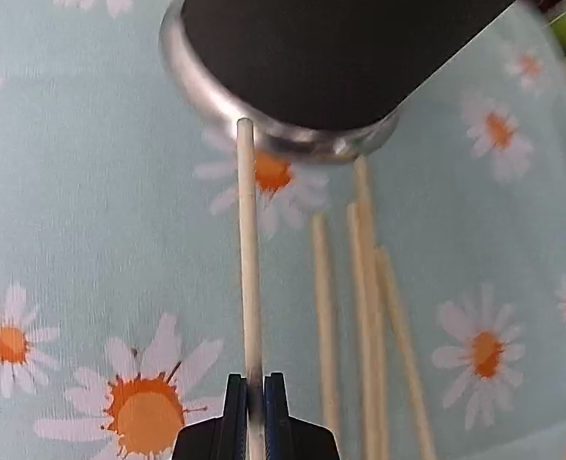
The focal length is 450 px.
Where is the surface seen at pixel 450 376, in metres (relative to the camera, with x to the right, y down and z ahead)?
(0.077, 0.064, 0.187)

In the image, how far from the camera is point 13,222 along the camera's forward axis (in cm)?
14.1

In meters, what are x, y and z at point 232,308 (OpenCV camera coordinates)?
(-0.018, 0.028, 0.161)

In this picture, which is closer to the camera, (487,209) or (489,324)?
(489,324)

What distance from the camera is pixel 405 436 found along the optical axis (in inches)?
6.70

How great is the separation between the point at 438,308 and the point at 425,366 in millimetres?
28

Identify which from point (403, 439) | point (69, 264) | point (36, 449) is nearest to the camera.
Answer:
point (36, 449)

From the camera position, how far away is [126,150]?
0.16 metres

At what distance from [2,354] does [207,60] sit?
0.435 ft

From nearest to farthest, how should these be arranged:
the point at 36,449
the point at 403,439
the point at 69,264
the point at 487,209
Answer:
the point at 36,449
the point at 69,264
the point at 403,439
the point at 487,209

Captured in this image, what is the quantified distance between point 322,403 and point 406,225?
88 millimetres

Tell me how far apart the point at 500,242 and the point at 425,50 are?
12.7 centimetres

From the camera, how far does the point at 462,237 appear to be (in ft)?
0.70

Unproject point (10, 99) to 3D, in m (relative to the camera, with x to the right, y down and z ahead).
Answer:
(-0.107, -0.055, 0.152)

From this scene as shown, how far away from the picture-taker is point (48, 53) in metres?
0.16

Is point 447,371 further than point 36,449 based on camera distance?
Yes

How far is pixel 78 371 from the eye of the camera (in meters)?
0.14

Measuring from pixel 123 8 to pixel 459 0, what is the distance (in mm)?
147

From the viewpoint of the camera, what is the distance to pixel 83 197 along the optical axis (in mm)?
153

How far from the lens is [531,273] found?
227 millimetres

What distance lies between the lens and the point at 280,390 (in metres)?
0.11

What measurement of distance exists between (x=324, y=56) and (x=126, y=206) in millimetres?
87

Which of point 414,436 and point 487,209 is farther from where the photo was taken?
point 487,209
